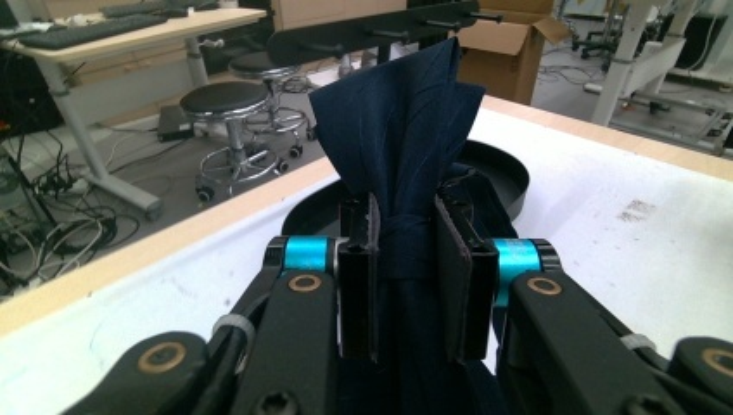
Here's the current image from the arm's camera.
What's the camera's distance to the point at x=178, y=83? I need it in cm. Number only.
175.0
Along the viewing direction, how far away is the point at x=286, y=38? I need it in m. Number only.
0.252
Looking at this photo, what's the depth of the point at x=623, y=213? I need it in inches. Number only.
15.7
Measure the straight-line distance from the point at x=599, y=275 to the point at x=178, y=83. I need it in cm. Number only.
190.0
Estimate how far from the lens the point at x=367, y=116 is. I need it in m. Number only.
0.111
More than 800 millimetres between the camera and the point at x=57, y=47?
yes
